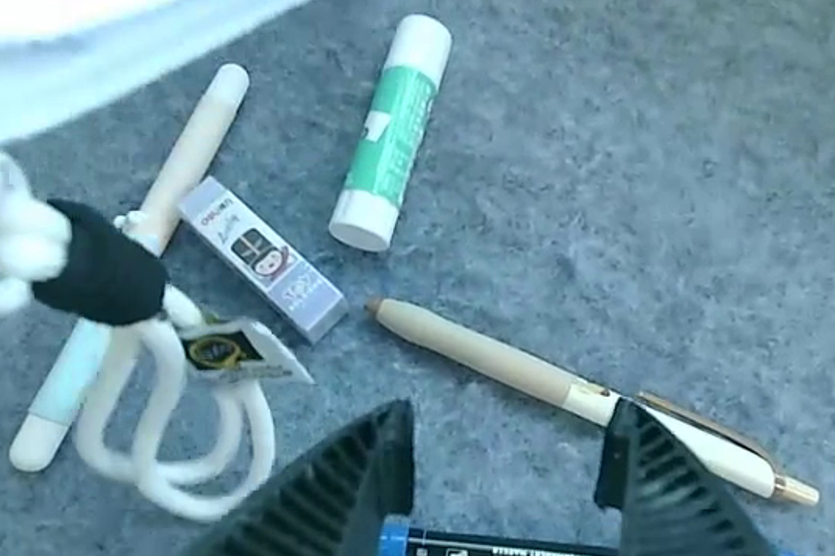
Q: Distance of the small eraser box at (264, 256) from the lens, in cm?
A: about 21.5 cm
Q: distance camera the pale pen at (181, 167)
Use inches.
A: about 9.0 in
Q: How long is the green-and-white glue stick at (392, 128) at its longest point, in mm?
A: about 85 mm
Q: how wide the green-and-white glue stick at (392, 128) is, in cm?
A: about 2.0 cm
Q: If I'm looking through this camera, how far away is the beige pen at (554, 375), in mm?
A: about 211 mm
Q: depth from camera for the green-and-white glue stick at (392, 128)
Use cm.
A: about 22.6 cm
